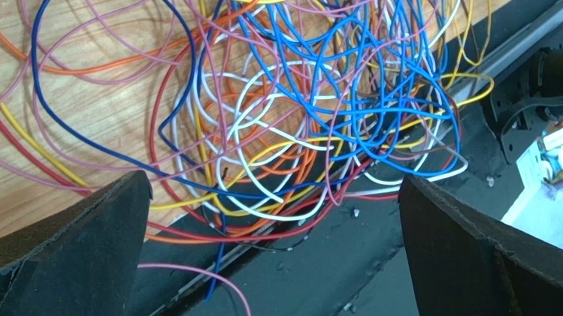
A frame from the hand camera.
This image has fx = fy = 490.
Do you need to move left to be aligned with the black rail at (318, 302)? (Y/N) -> N
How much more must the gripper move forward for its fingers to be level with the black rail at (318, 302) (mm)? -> about 21mm
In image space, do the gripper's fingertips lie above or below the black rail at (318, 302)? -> above
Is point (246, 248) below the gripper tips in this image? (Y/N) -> Y
